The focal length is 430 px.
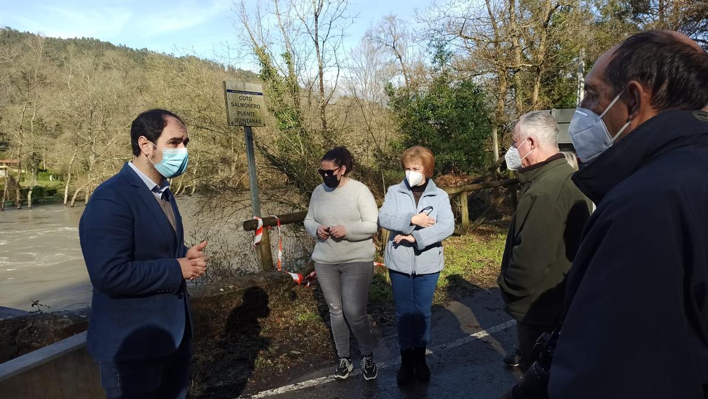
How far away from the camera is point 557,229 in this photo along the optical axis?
2.40m

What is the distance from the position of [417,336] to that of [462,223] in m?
6.51

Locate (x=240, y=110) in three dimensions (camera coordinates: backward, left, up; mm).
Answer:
(-5414, 1446, 1134)

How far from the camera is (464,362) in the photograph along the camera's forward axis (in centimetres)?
385

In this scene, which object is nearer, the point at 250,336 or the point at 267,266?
the point at 250,336

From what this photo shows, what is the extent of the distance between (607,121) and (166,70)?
40.8 ft

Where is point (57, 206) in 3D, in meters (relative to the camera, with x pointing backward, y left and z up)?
(-37.03, 25.81, -0.56)

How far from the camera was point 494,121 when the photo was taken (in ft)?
44.2

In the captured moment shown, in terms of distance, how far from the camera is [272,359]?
156 inches

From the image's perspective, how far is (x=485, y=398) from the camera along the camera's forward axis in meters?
3.26

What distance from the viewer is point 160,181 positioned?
2.39 meters

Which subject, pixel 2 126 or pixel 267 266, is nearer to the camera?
pixel 267 266

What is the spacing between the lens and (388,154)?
33.1 feet

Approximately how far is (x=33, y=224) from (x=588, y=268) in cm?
3369

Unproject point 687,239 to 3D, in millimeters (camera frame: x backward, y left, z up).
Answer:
(-859, -672, -81)

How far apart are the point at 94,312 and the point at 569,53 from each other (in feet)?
48.1

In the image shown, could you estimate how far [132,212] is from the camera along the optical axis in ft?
6.75

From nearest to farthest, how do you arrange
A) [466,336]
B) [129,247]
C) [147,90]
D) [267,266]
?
[129,247] < [466,336] < [267,266] < [147,90]

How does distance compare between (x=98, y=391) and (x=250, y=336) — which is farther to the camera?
(x=250, y=336)

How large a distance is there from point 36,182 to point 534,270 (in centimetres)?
5331

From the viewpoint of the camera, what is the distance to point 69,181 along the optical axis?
122 feet

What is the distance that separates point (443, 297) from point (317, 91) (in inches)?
218

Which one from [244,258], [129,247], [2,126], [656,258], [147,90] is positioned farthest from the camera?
[2,126]
